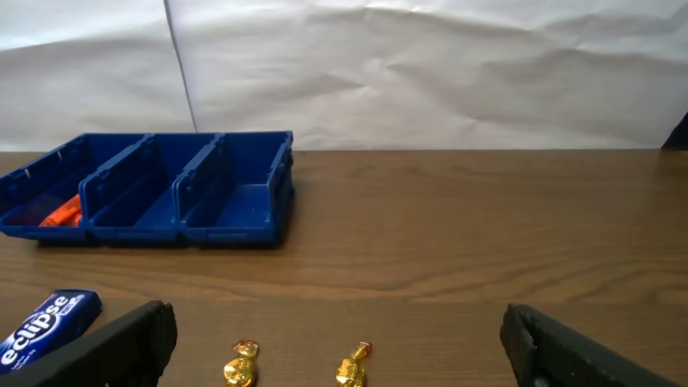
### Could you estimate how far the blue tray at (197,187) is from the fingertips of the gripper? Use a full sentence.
The gap between the jaw tips and the blue tray is about 0.319m.

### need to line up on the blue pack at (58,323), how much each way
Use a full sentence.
In its own frame, the gripper should go toward the blue pack at (58,323) by 0.220m to the left and 0.139m down.

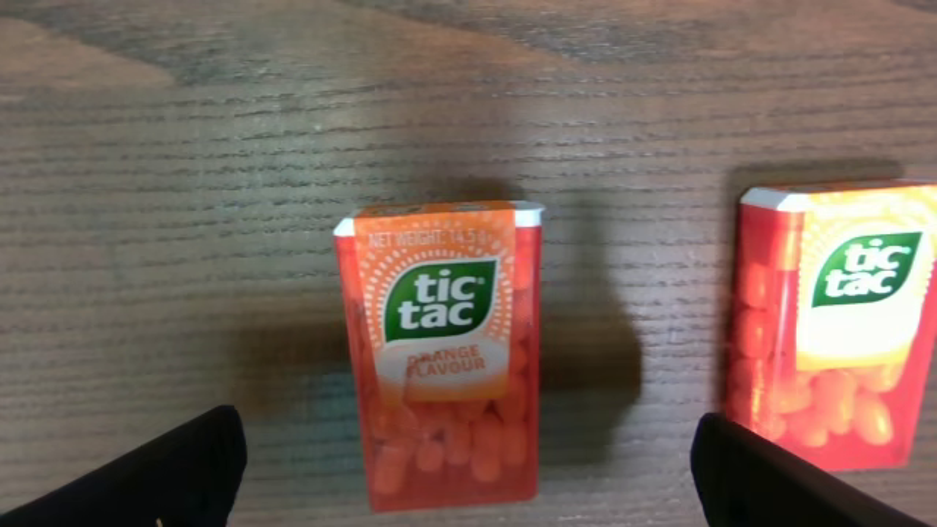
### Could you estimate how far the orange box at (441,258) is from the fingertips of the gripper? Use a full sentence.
The gap between the jaw tips and the orange box at (441,258) is about 0.038m.

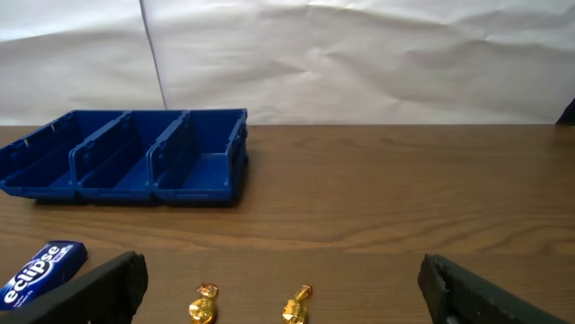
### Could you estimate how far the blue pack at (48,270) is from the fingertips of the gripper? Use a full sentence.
The gap between the jaw tips and the blue pack at (48,270) is about 0.282m.

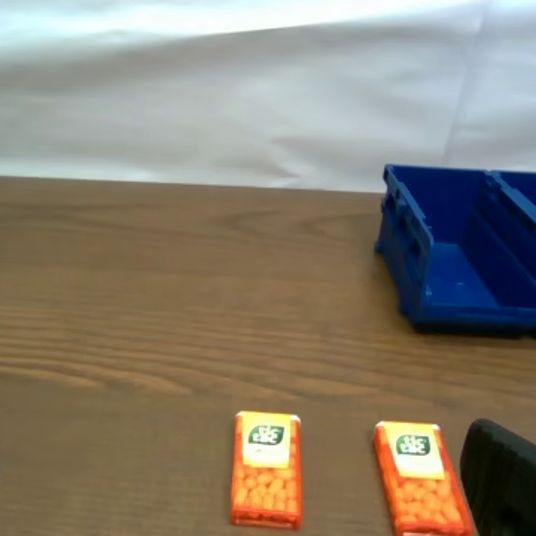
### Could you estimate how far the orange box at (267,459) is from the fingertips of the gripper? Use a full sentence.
The gap between the jaw tips and the orange box at (267,459) is about 0.188m.

